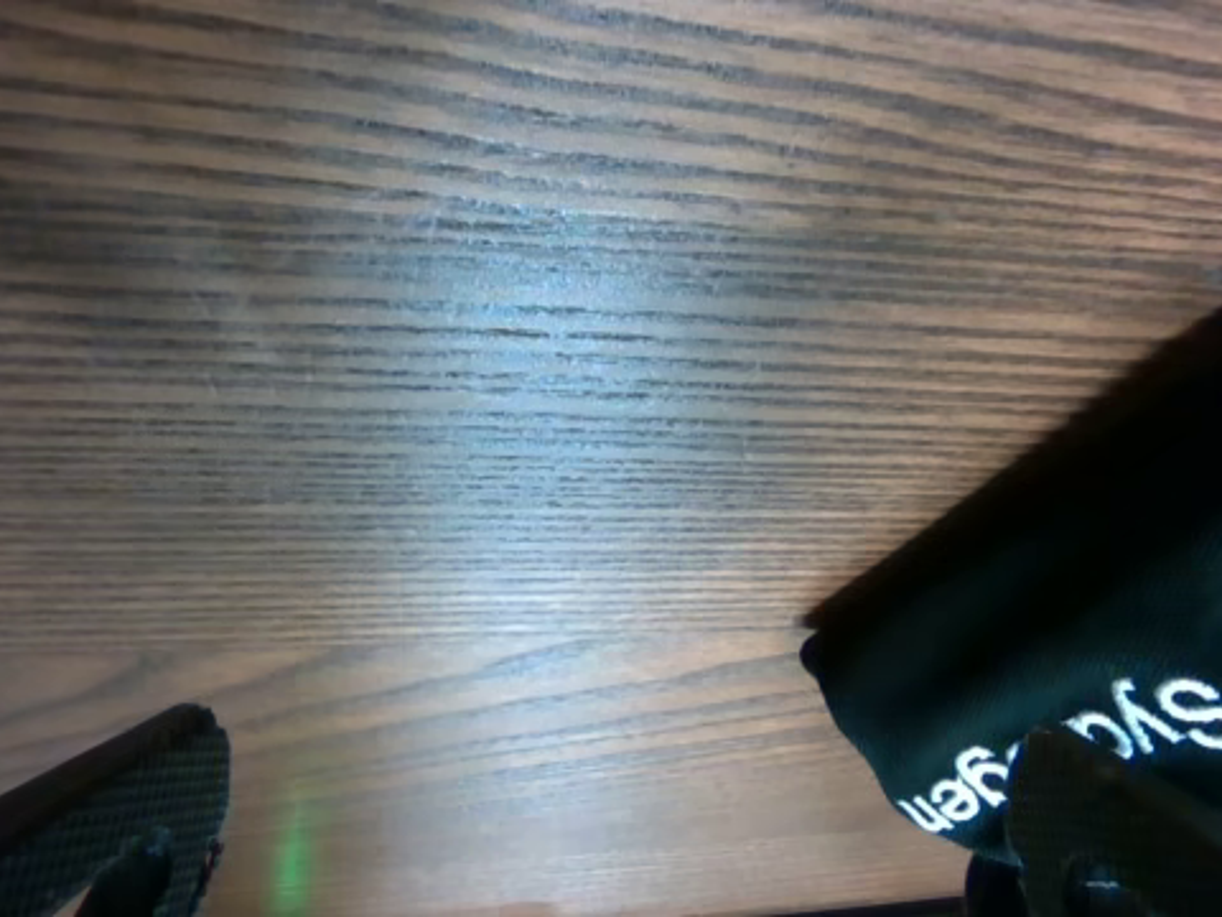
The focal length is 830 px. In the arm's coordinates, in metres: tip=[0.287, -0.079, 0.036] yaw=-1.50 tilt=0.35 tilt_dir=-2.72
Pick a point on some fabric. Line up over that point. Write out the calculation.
Fabric: pixel (1167, 597)
Spot straight below the gripper: (581, 462)
Error right in the picture ≈ 0.086 m
Error up in the picture ≈ -0.009 m
Picture right, in the arm's axes = (cos(yaw), sin(yaw)) = (cos(-1.50), sin(-1.50)) = (0.071, -0.997)
Picture up, in the arm's axes = (-sin(yaw), cos(yaw)) = (0.997, 0.071)
Move = error right × picture right + error up × picture up = 0.086 × (0.071, -0.997) + (-0.009) × (0.997, 0.071) = (-0.003, -0.086) m
Goal = tip + move = (0.287, -0.079) + (-0.003, -0.086) = (0.284, -0.165) m
Distance to move = √((-0.003)² + (-0.086)²) = 0.086 m
Already lined up (within 0.02 m)? 0.086 ≥ 0.02, so no
